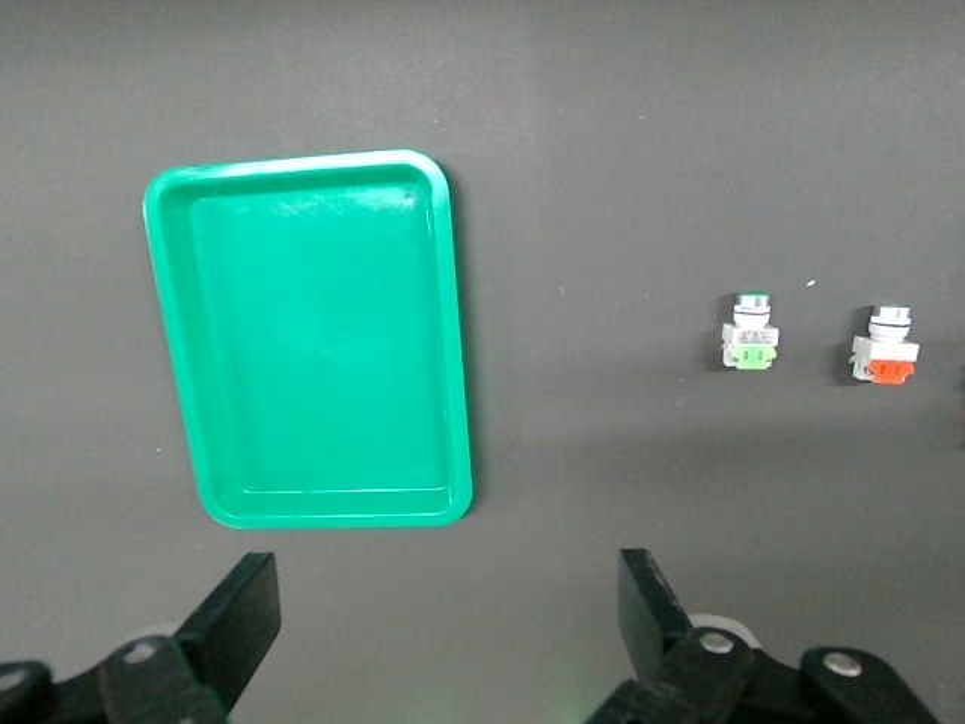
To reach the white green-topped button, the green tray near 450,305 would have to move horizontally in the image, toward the right.
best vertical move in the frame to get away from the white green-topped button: down
